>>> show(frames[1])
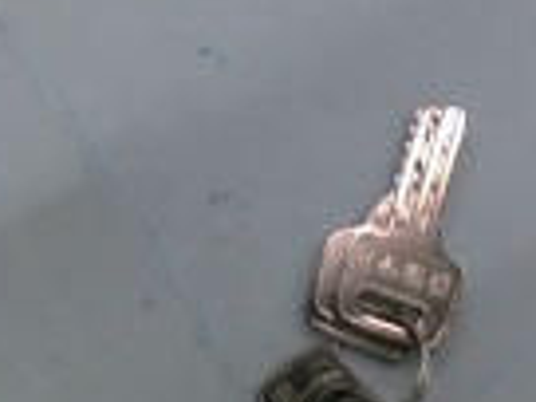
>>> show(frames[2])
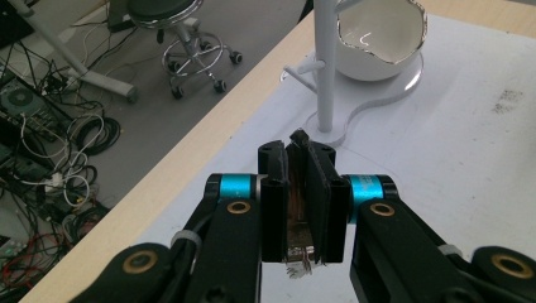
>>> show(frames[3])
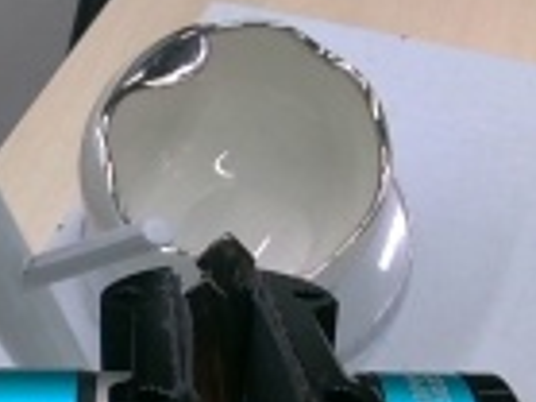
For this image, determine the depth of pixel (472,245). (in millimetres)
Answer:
433
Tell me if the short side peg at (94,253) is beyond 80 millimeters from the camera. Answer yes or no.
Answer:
Yes
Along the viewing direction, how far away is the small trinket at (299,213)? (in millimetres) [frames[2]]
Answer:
101
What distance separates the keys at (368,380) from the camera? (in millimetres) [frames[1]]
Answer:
169
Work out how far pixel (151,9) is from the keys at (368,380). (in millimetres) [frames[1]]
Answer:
96
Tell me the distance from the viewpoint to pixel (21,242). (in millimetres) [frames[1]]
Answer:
181
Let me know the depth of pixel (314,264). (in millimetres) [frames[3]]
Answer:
375
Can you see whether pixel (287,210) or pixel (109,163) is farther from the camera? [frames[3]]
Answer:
pixel (287,210)
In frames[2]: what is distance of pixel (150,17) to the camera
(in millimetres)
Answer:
1024
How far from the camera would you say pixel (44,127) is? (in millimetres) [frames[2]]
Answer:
1298
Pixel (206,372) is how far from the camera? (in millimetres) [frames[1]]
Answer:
171
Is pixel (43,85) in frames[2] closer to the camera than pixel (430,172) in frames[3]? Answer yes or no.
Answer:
No
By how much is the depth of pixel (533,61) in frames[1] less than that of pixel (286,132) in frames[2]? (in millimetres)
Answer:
215
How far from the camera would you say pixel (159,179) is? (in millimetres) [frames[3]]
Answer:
369
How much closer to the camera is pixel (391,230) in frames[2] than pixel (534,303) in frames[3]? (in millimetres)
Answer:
349
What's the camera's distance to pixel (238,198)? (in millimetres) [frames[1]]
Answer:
182
